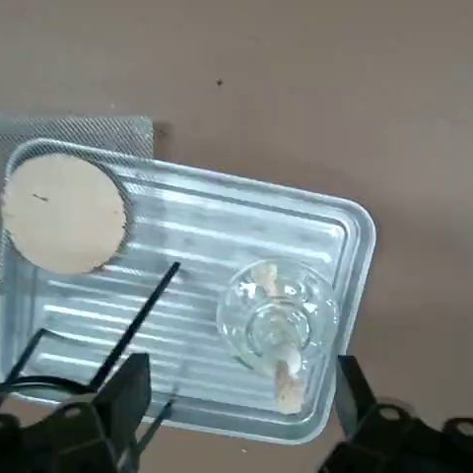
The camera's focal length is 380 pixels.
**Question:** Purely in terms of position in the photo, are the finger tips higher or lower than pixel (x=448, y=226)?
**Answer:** Lower.

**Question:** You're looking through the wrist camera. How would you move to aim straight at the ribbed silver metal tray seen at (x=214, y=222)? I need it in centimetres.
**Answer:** Left by 3.0 cm, up by 4.9 cm.

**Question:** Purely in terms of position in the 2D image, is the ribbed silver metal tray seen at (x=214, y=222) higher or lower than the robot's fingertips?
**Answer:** Higher.

